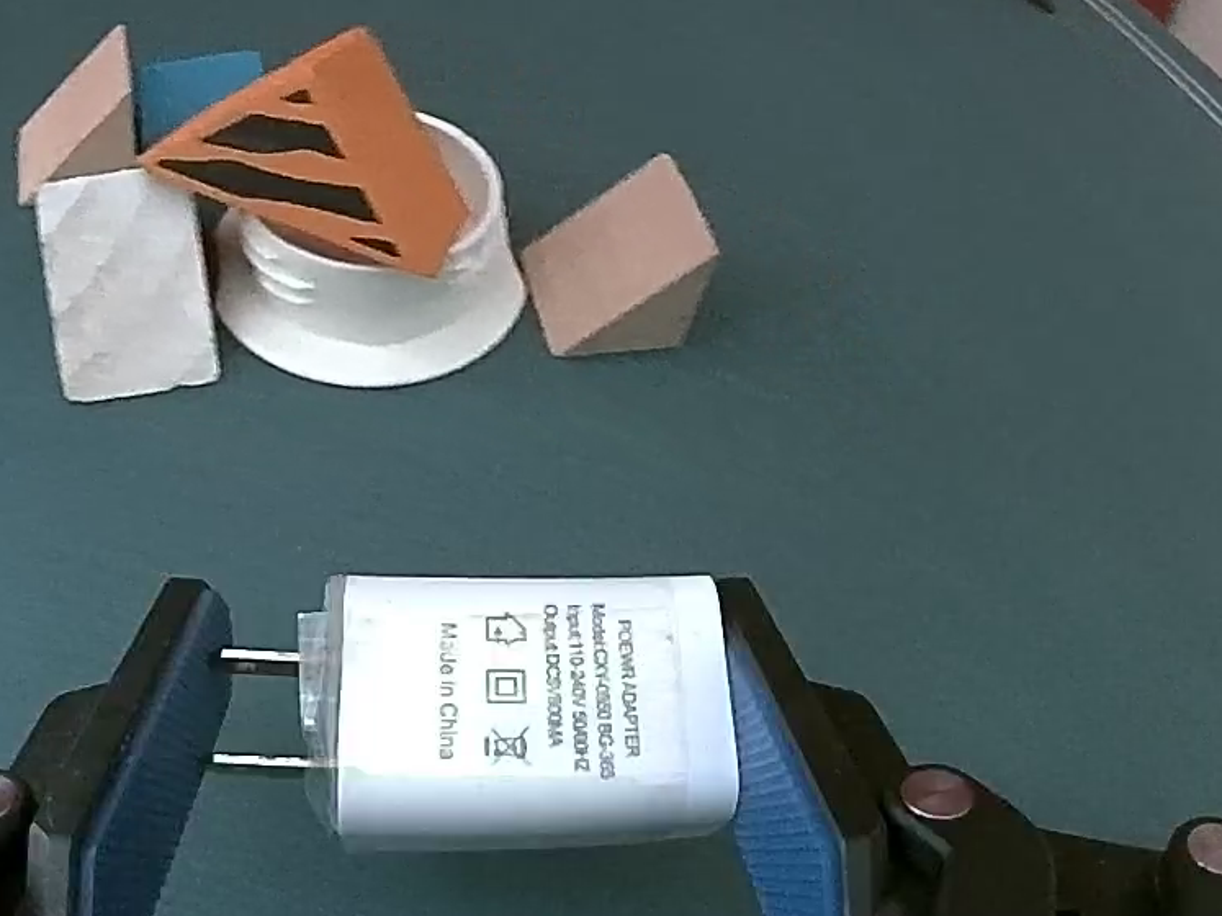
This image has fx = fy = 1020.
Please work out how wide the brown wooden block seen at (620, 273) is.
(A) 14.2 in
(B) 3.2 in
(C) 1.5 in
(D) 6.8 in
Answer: (C)
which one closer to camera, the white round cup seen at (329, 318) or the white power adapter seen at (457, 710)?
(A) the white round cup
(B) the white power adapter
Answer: (B)
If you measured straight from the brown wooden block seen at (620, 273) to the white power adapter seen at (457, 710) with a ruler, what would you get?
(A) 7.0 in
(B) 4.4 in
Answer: (B)
